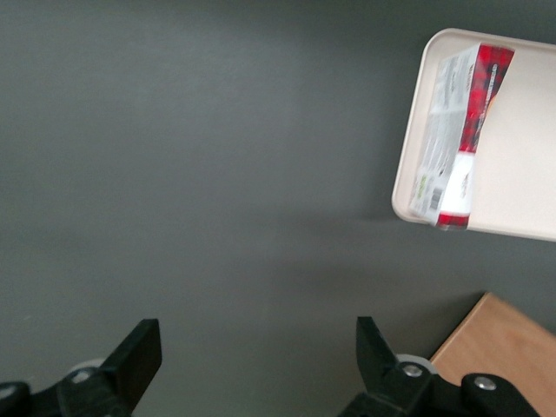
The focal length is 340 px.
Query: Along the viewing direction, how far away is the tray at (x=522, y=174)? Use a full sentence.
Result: Along the camera's viewing axis, the tray at (x=522, y=174) is 50.0 centimetres out.
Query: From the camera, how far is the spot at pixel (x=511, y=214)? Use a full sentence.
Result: The camera's distance to the spot at pixel (x=511, y=214) comes out to 51.1 centimetres.
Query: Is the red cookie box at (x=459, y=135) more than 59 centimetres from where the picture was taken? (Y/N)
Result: N
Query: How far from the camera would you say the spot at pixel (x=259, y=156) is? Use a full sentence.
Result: The z-distance from the camera to the spot at pixel (x=259, y=156) is 49.0 centimetres.
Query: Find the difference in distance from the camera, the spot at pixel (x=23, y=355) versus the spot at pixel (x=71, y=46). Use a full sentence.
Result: Along the optical axis, the spot at pixel (x=23, y=355) lies beyond the spot at pixel (x=71, y=46) by 10.0 centimetres.
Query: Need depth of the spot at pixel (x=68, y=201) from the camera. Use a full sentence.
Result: The distance from the camera to the spot at pixel (x=68, y=201) is 49.9 centimetres.
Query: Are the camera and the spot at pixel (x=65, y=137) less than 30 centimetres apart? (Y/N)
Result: N
